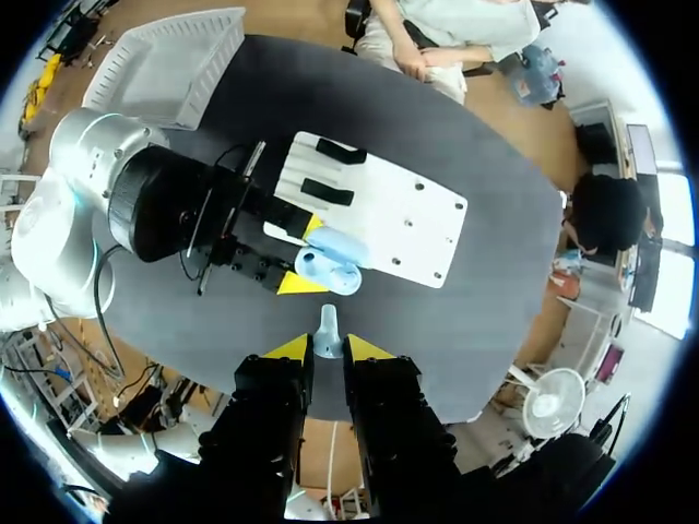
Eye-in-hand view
Q1. which of the point at (341, 193) and the point at (345, 430) does the camera see from farther away
A1. the point at (345, 430)

Q2. which of the point at (176, 333) and the point at (481, 390) does the camera see from farther away
A2. the point at (481, 390)

Q3. which of the point at (336, 158) and the point at (322, 415) does the camera see from farther away
A3. the point at (322, 415)

Q4. In the actual world, the point at (271, 61) is how far from the point at (322, 415)? Give it in metres.
A4. 0.665 metres

Q5. Estimate depth: the point at (271, 61). Give it in metres.
A5. 0.279 metres

Q6. I want to know how far the point at (345, 430) is from the point at (176, 333). Give it in metres.
A6. 1.356 metres

Q7. Estimate, in the real 3D scene, the distance from the point at (341, 193) to the point at (336, 158). Give it in metres.
A7. 0.052 metres

